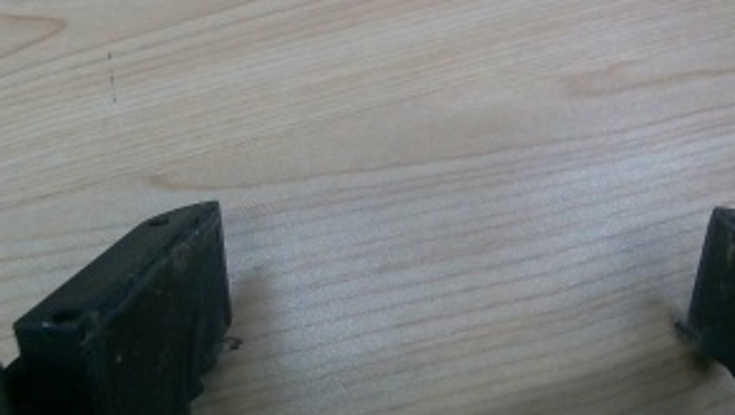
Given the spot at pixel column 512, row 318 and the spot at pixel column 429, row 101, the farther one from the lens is the spot at pixel column 429, row 101.
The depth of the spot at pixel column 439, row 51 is 131 millimetres.
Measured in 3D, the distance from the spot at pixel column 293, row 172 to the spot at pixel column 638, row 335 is 76 millimetres.
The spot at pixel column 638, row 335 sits 99 millimetres from the camera.
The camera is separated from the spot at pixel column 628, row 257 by 105 millimetres.
